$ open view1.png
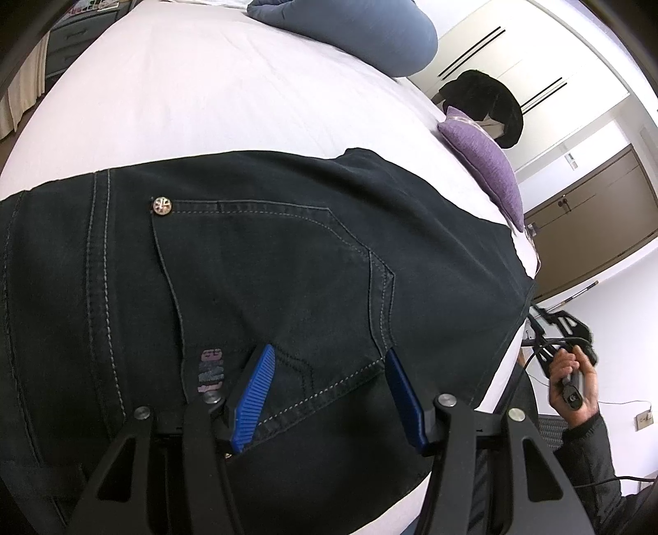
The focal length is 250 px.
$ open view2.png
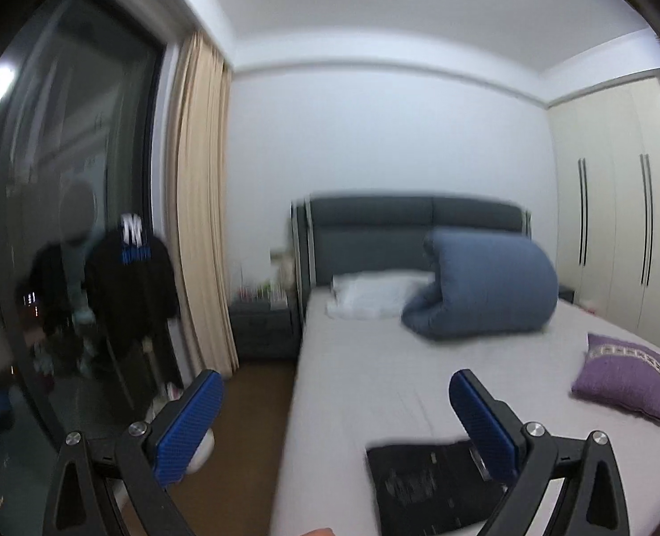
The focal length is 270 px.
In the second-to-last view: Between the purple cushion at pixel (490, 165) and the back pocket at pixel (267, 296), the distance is 80.0 centimetres.
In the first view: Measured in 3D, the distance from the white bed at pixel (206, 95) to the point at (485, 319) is 38.7 centimetres.
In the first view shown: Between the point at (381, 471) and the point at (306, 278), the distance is 12.4 centimetres.
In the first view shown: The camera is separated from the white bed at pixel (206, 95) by 19.4 centimetres.
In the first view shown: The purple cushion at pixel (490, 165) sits 60.3 centimetres from the camera.
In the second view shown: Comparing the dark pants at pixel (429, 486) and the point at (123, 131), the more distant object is the point at (123, 131).
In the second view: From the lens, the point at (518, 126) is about 213.7 centimetres away.
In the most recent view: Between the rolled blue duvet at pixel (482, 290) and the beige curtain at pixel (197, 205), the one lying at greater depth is the beige curtain.
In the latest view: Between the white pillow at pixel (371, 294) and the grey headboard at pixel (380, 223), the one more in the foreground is the white pillow.
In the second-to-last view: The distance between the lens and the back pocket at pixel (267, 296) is 13.1 centimetres.
